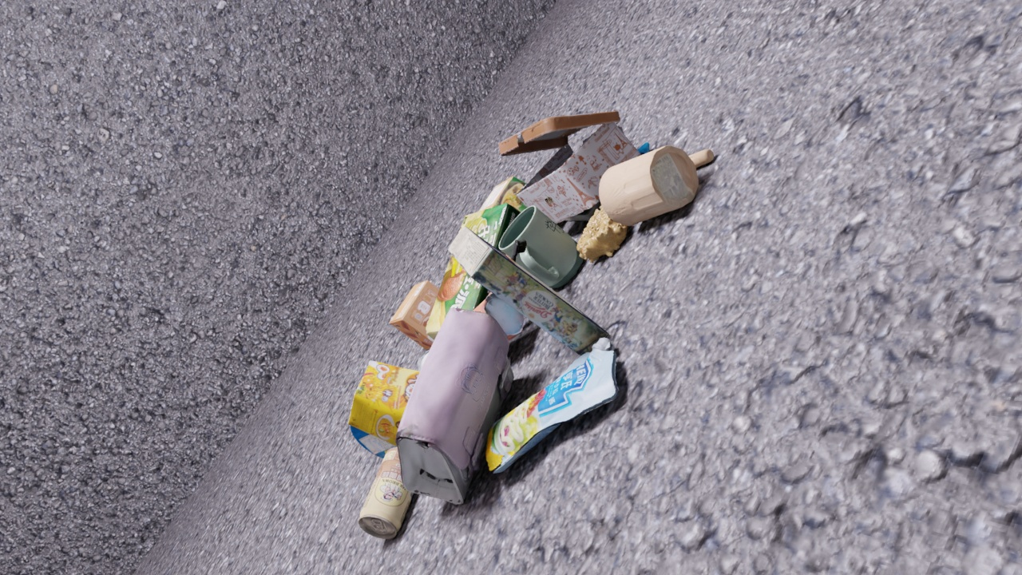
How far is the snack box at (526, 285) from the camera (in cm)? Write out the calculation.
Edges: (452, 239), (594, 344)
Real size across the line of sight ≈ 22.0 cm
Size in pixels = √((594 - 452)² + (344 - 239)²) = 177 px
Focal length ≈ 730 px
Depth = focal length × real size / size in pixels = 730 × 22.0 / 177 = 90.7 cm
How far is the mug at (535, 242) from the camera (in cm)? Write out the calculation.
Edges: (510, 222), (575, 276)
Real size across the line of sight ≈ 12.3 cm
Size in pixels = √((575 - 510)² + (276 - 222)²) = 85 px
Depth = focal length × real size / size in pixels = 730 × 12.3 / 85 = 105.6 cm
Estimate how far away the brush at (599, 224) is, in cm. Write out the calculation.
Edges: (650, 148), (579, 254)
Real size across the line of sight ≈ 18.8 cm
Size in pixels = √((650 - 579)² + (254 - 148)²) = 128 px
Depth = focal length × real size / size in pixels = 730 × 18.8 / 128 = 107.2 cm
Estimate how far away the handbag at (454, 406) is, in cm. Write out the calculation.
Edges: (487, 314), (422, 493)
Real size across the line of sight ≈ 23.7 cm
Size in pixels = √((487 - 422)² + (493 - 314)²) = 190 px
Depth = focal length × real size / size in pixels = 730 × 23.7 / 190 = 91.1 cm
